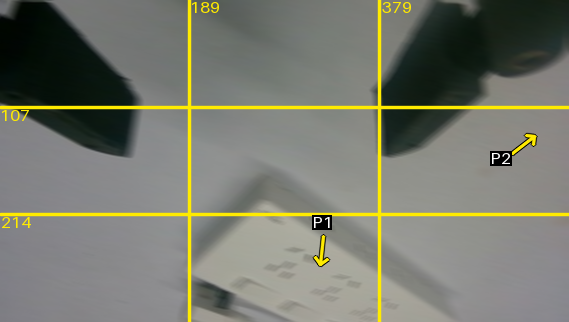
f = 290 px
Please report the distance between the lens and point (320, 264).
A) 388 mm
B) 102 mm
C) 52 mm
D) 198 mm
D
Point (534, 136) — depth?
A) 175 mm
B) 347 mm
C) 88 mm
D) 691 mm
A
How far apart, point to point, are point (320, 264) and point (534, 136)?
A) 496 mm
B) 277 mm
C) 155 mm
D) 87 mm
C
